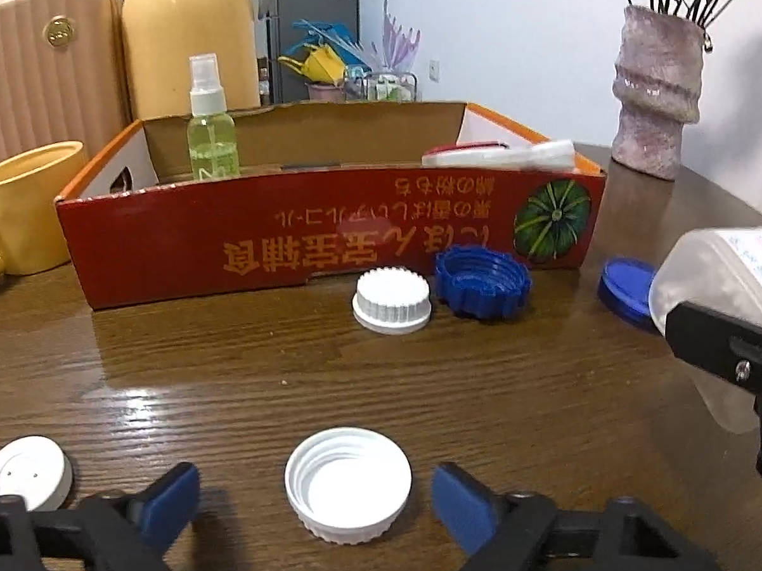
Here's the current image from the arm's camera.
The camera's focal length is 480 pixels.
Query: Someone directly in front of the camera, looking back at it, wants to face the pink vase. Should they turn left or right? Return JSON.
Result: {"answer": "left"}
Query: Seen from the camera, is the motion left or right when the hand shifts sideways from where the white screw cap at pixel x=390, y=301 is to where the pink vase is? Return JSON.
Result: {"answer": "right"}
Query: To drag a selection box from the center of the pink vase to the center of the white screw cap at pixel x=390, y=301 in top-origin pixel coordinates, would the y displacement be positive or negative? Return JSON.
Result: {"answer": "positive"}
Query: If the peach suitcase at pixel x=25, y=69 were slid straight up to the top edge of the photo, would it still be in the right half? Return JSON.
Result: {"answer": "no"}
